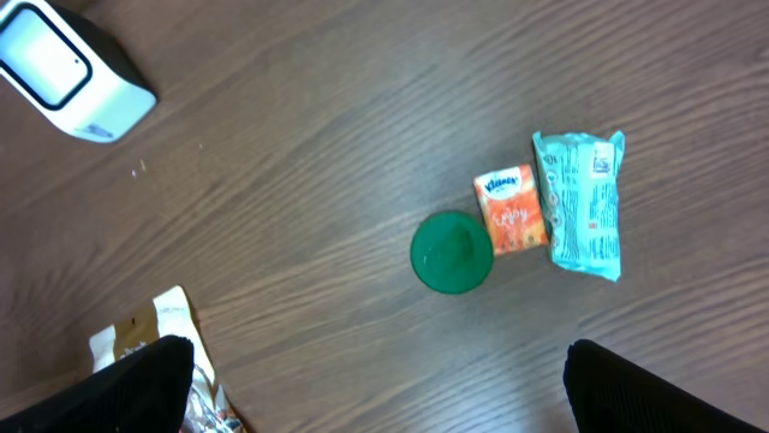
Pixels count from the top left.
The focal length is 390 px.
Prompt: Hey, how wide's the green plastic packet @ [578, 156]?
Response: approximately 65 mm

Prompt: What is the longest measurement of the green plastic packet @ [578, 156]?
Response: approximately 123 mm

